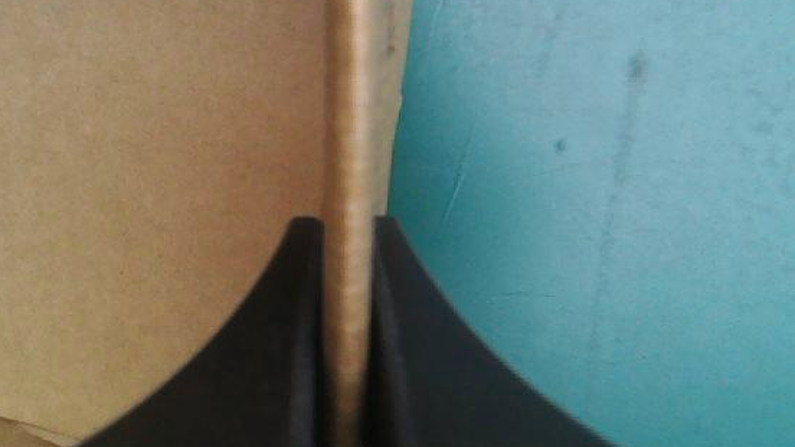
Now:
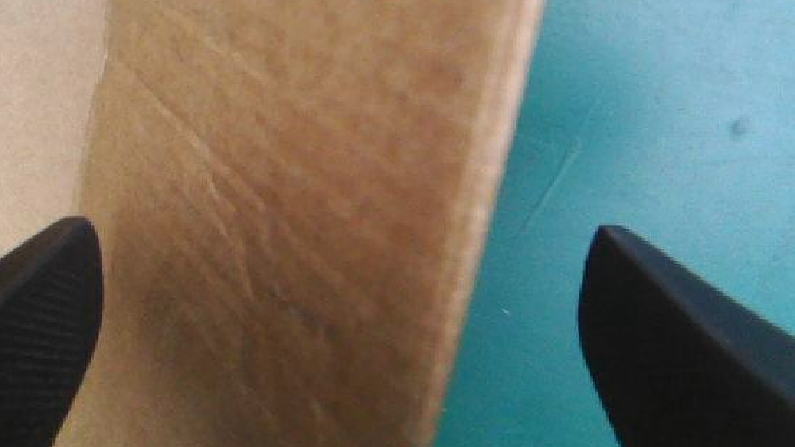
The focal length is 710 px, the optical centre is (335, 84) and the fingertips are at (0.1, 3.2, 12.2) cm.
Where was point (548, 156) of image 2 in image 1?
[445, 179]
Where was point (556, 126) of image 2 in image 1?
[447, 157]
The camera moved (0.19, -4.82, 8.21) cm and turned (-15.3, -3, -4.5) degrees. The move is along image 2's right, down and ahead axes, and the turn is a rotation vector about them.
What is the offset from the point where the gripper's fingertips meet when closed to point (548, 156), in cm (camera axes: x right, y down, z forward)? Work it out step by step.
Same point in image 1: (445, 179)
Lens distortion: small
Corrected for the turn = (445, 179) rotated by (15.3, 3, 4.5) degrees = (483, -2)
Disparity in y = -2 - 156 = -158 px
Pixels from centre = -2 - 84 = -86 px
Depth = (focal length * move down - pixels from centre * move ahead) / disparity = (710 * (-4.82) - (-86) * 8.21) / (-158) = (-3422.2 - (-706.06)) / (-158) = -2716.14 / (-158) = 17.2 cm
Right of the camera = (x - centre x) * depth / focal length = (548 - 335) * 17.2 / 710 = 5.2 cm
Down from the camera = (y - centre y) * depth / focal length = (156 - 84) * 17.2 / 710 = 1.7 cm
Offset = (right, down, depth) - fingertips = (5.2, 1.7, 17.2) - (0.1, 3.2, 12.2) = (5.1, -1.5, 5.0) cm
Between the fingers? no
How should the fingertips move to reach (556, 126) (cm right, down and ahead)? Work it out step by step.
Same point in image 1: (447, 157)
Lens distortion: small
Corrected for the turn = (447, 157) rotated by (15.3, 3, 4.5) degrees = (488, -24)
Disparity in y = -24 - 126 = -150 px
Pixels from centre = -24 - 84 = -108 px
Depth = (focal length * move down - pixels from centre * move ahead) / disparity = (710 * (-4.82) - (-108) * 8.21) / (-150) = (-3422.2 - (-886.68)) / (-150) = -2535.52 / (-150) = 16.9 cm
Right of the camera = (x - centre x) * depth / focal length = (556 - 335) * 16.9 / 710 = 5.3 cm
Down from the camera = (y - centre y) * depth / focal length = (126 - 84) * 16.9 / 710 = 1.0 cm
Offset = (right, down, depth) - fingertips = (5.3, 1.0, 16.9) - (0.1, 3.2, 12.2) = (5.2, -2.2, 4.7) cm
Between the fingers? no
